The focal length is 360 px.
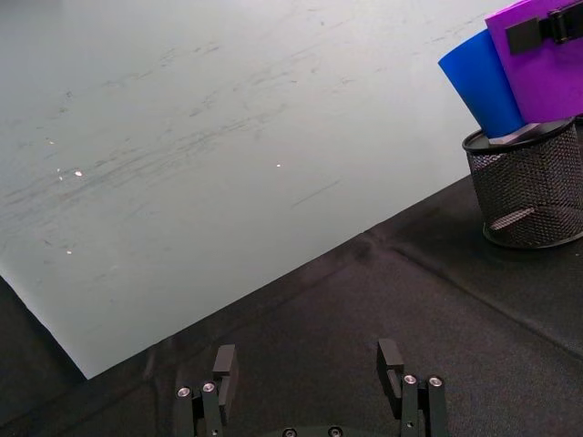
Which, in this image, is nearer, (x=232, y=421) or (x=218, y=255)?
(x=232, y=421)

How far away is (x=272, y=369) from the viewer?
1.027 feet

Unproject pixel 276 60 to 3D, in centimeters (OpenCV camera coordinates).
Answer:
(-3.0, -27.4, 64.2)

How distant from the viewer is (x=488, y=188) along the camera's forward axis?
31.1 centimetres

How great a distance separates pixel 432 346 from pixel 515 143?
170mm

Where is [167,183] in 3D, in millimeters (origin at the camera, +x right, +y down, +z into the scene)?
(-224, -53, 638)

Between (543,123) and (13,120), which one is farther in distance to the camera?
(13,120)

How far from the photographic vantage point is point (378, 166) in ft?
2.54

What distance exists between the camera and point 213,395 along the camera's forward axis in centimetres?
14.3

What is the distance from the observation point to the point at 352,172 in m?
0.76

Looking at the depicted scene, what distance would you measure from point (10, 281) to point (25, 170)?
0.630ft

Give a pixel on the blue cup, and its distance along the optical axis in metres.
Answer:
[479,83], 0.272 metres

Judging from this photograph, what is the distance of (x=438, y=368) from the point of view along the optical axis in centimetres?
25.5

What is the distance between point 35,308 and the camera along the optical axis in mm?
618

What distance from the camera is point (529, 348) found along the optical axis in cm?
24.3

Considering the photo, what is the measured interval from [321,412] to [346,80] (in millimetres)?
600

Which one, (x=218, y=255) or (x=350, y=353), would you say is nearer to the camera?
(x=350, y=353)

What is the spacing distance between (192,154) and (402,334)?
1.583 ft
